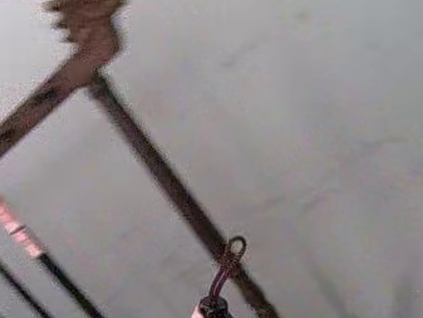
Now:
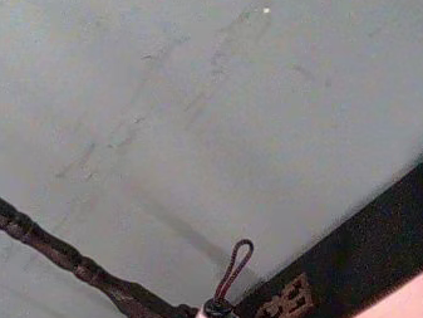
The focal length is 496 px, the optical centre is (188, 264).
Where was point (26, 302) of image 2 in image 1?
[164, 304]
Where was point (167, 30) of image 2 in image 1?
[387, 128]
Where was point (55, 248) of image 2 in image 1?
[251, 288]
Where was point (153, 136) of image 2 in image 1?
[336, 207]
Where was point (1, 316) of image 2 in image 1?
[138, 309]
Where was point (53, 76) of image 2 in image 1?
[273, 135]
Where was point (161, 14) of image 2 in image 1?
[387, 114]
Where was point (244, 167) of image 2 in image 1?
[406, 256]
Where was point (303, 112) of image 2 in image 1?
out of view
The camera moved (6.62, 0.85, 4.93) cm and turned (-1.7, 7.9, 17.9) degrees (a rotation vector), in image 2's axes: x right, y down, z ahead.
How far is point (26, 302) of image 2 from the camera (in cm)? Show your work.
In image 1: (164, 304)
Lens distortion: small
Without the rotation = (164, 304) rotated by (1.7, -7.9, -17.9) degrees = (107, 306)
Disparity in x = 107 - 26 = 81 px
Pixels from centre = 107 - 188 = -81 px
Depth = (focal length * move right - pixels from centre * move ahead) / disparity = (496 * 6.62 - (-81) * 4.93) / 81 = (3283.52 - (-399.33)) / 81 = 3682.85 / 81 = 45.5 cm
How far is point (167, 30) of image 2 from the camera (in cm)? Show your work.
In image 1: (387, 128)
Lens distortion: small
Without the rotation = (387, 128) rotated by (1.7, -7.9, -17.9) degrees = (263, 75)
Disparity in x = 263 - 167 = 96 px
Pixels from centre = 263 - 188 = 75 px
Depth = (focal length * move right - pixels from centre * move ahead) / disparity = (496 * 6.62 - 75 * 4.93) / 96 = (3283.52 - 369.75) / 96 = 2913.77 / 96 = 30.4 cm
